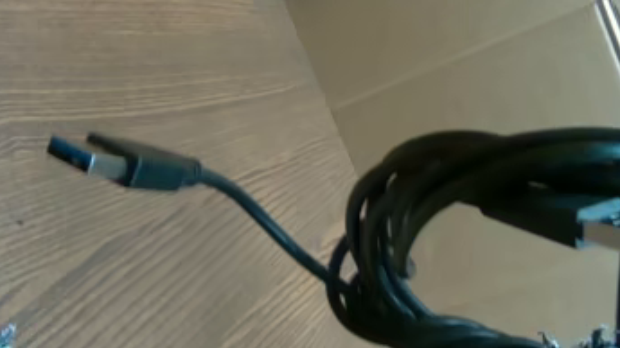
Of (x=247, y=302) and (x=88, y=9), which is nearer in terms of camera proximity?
(x=88, y=9)

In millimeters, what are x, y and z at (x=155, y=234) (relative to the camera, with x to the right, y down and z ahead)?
(-128, 50, 482)

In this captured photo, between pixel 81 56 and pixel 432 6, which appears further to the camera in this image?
pixel 432 6

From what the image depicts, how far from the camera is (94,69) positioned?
48.5cm

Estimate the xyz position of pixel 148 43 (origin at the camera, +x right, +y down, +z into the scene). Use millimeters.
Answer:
(-160, -129, 571)

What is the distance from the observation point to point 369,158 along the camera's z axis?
986 millimetres

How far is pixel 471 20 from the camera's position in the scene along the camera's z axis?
889mm

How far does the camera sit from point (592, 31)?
2.755 ft

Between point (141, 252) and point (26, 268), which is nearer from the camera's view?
point (26, 268)

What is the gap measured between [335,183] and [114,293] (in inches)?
19.85

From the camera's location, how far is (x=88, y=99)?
0.47 m

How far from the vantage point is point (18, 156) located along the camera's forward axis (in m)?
0.39

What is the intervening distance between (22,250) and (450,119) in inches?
27.83

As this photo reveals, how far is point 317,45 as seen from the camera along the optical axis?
97.7 centimetres

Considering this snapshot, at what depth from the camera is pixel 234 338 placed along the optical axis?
0.53 meters

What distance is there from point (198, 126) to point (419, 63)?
45.3 centimetres

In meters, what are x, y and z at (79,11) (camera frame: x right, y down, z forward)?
(-0.197, -0.139, 0.490)

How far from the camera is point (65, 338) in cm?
37.0

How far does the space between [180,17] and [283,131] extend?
21.2cm

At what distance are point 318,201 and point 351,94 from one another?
0.806 feet

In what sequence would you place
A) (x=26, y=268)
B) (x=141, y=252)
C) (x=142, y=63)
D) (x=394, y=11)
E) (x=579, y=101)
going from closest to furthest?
(x=26, y=268) → (x=141, y=252) → (x=142, y=63) → (x=579, y=101) → (x=394, y=11)

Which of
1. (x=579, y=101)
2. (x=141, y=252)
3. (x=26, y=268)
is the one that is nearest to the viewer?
(x=26, y=268)

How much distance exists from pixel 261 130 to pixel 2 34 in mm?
360
